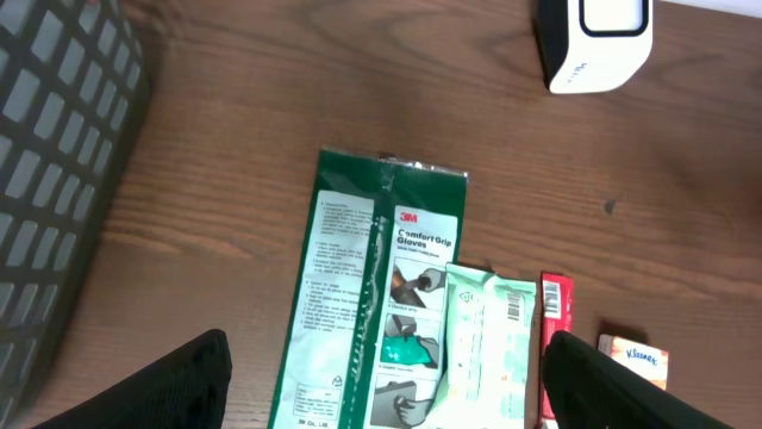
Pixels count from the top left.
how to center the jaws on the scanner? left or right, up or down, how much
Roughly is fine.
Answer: Slide 20 centimeters to the right and 6 centimeters up.
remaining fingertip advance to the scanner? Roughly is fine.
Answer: It's 32 centimeters.
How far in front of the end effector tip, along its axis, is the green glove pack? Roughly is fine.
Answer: Still 19 centimeters.
